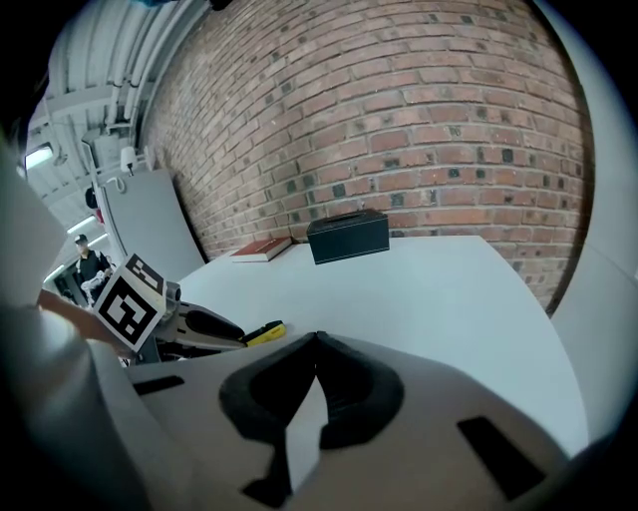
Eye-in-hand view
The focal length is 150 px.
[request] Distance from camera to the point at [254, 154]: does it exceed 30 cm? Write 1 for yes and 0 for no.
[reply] 1
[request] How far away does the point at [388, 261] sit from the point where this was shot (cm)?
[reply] 32.9 cm
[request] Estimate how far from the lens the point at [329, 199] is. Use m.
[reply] 0.488 m
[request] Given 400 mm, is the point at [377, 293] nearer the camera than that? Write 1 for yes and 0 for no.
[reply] 1
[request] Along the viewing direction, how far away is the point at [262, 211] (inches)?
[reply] 24.8 in
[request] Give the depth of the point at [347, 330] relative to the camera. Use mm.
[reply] 200 mm
